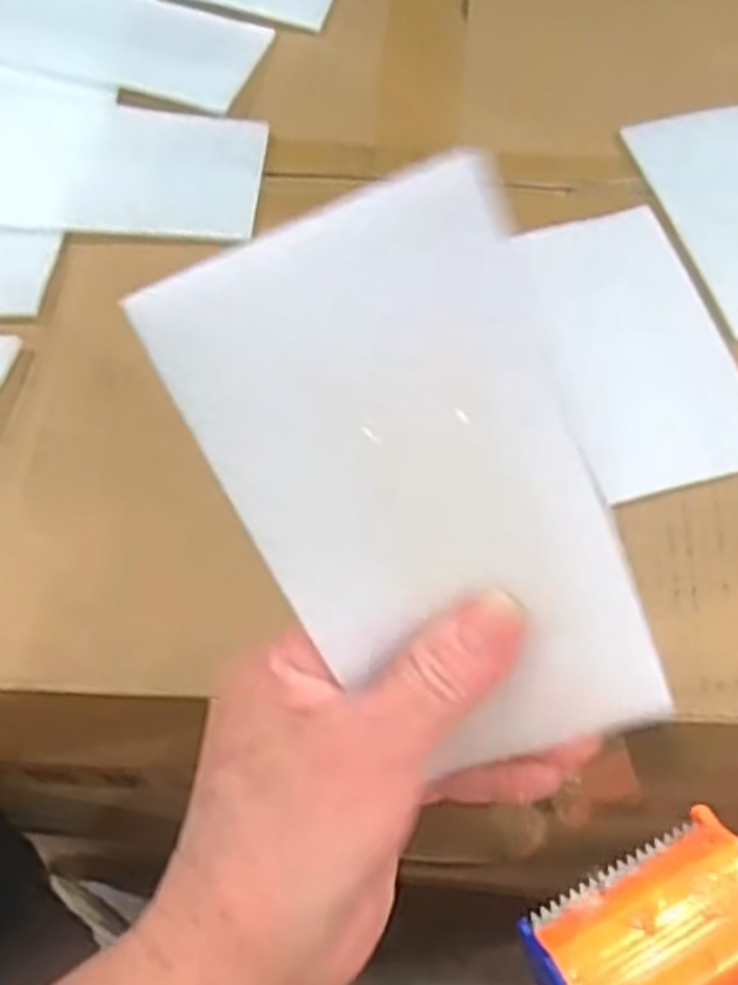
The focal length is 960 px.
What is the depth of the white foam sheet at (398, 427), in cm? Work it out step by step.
Opposite edges: (301, 217), (491, 763)
Real size ≈ 13.2 cm
Apparent size = √((491 − 301)² + (763 − 217)²) = 578 px
Distance = focal length × real size ÷ apparent size = 960 × 13.2 ÷ 578 = 21.9 cm
